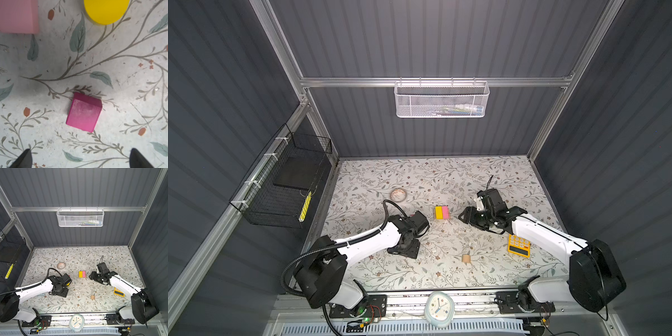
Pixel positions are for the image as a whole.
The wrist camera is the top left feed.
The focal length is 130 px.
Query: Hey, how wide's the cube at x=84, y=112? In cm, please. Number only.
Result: 2.9
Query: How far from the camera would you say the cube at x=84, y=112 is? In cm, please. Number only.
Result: 13.0
